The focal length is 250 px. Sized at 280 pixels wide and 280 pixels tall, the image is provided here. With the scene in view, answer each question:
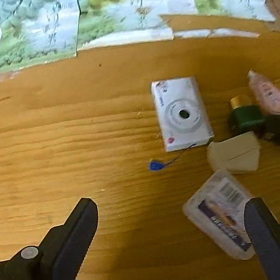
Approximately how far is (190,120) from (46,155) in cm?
17.9

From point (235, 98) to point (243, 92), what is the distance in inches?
1.99

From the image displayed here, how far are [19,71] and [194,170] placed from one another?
297 millimetres

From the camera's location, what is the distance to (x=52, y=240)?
3.30 inches

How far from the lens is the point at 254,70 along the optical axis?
338 mm

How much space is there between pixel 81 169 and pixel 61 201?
0.044 meters

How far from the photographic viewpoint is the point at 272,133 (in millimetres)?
272

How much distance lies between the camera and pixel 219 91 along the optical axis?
32.2cm

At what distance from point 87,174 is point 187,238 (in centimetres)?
13.2

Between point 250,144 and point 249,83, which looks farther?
point 249,83

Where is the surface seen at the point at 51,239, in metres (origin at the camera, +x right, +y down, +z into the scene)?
(-0.034, 0.037, 0.084)

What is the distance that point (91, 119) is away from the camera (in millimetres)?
307

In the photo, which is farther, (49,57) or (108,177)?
(49,57)

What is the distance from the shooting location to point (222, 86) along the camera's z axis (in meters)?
0.325

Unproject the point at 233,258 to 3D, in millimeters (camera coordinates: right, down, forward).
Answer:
(100, 133, 237)

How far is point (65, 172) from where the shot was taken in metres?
0.280

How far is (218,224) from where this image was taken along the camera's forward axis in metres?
0.221

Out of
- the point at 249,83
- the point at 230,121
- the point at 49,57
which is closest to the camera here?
the point at 230,121

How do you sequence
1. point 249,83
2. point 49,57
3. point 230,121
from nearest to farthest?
1. point 230,121
2. point 249,83
3. point 49,57

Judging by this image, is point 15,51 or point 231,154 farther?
point 15,51

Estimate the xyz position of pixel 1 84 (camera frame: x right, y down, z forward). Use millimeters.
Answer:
(-219, -84, 335)

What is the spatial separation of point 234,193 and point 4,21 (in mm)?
460

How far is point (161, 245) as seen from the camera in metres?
0.246
